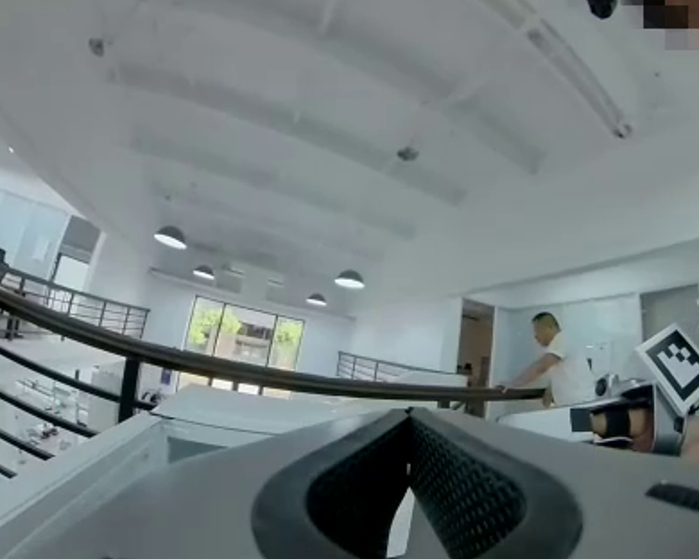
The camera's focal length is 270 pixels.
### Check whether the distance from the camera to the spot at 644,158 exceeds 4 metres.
No

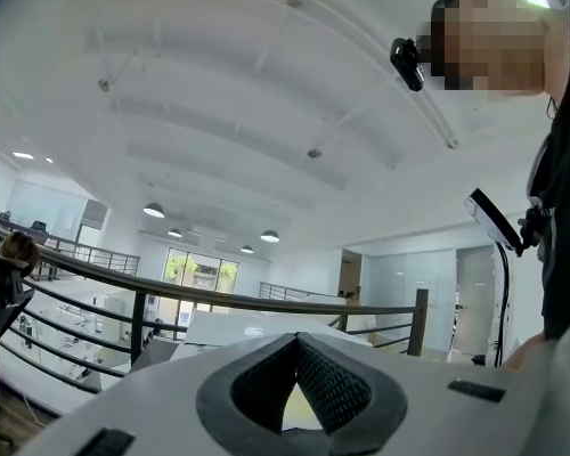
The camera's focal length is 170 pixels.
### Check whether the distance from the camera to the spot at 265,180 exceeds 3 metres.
Yes

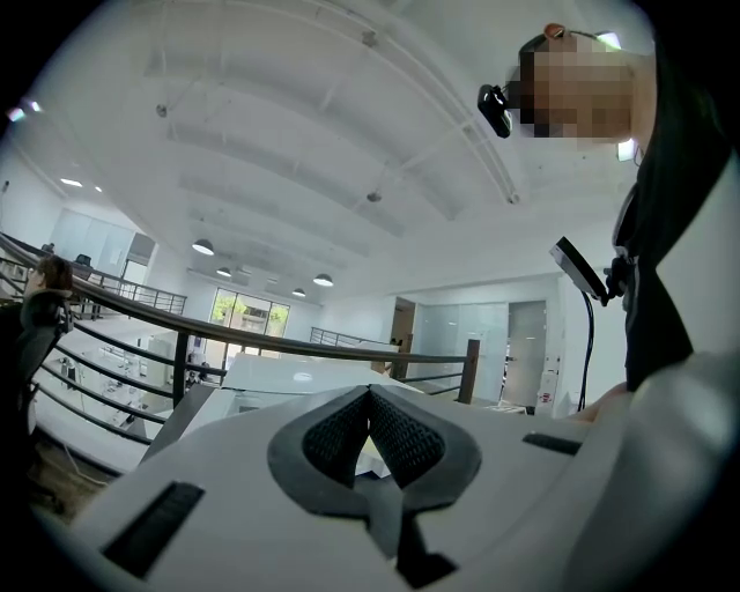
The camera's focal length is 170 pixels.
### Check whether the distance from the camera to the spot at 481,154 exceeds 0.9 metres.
Yes

